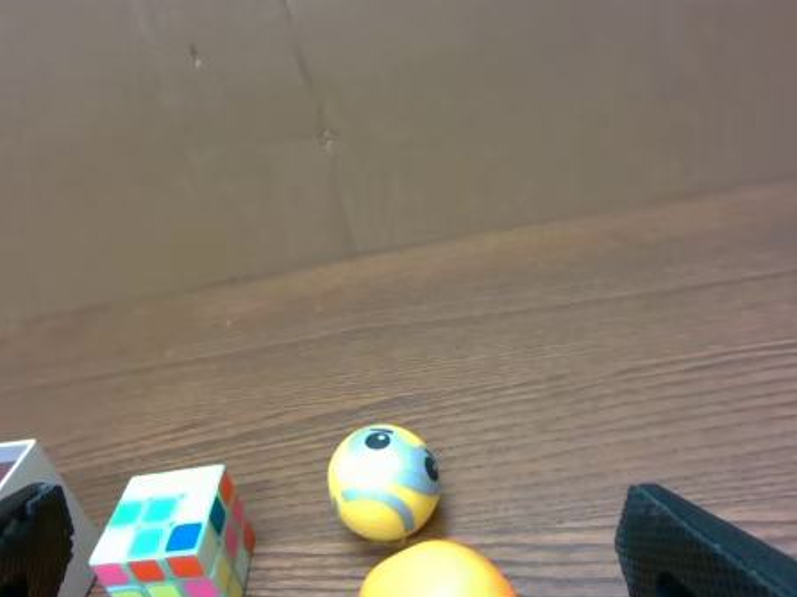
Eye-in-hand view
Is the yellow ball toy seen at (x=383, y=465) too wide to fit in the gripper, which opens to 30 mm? Yes
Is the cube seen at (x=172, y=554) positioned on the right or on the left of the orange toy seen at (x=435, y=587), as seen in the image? left
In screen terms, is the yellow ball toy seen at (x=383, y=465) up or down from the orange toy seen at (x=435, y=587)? up
